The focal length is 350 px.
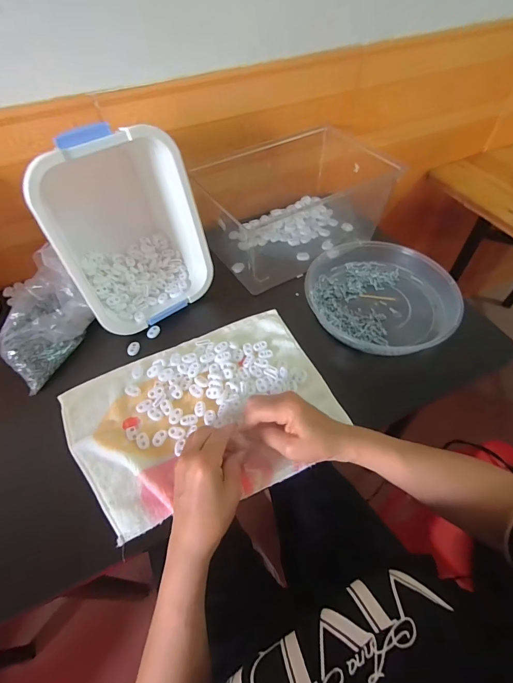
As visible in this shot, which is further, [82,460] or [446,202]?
[446,202]

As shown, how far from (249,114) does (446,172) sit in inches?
21.36

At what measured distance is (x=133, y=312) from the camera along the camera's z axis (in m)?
0.552

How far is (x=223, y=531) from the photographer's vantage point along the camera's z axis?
0.349 m

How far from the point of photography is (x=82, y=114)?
1.634 ft

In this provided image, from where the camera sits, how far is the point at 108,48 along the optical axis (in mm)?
843

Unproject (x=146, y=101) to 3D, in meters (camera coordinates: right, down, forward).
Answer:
(-0.162, -0.352, 0.512)

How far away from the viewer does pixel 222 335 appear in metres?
0.548

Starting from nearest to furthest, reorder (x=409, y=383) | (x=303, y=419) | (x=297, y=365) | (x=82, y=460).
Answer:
(x=303, y=419) → (x=82, y=460) → (x=297, y=365) → (x=409, y=383)

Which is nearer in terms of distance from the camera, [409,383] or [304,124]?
[409,383]

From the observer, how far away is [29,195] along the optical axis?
0.386 meters

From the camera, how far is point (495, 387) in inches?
59.44

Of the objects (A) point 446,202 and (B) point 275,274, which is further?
(A) point 446,202

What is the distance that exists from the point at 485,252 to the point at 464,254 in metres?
0.656

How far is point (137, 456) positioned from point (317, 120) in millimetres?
661

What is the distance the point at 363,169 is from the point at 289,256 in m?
0.240

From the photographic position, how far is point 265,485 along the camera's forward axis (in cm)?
40.7

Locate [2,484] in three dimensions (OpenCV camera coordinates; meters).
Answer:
(-0.413, 0.233, 0.569)

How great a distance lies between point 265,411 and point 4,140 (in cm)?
51.2

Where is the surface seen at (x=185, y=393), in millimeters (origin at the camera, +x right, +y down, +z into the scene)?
(-97, 71, 478)

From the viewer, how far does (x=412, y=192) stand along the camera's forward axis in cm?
118.6

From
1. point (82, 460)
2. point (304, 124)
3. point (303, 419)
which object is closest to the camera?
point (303, 419)

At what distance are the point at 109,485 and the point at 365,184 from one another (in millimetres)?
690
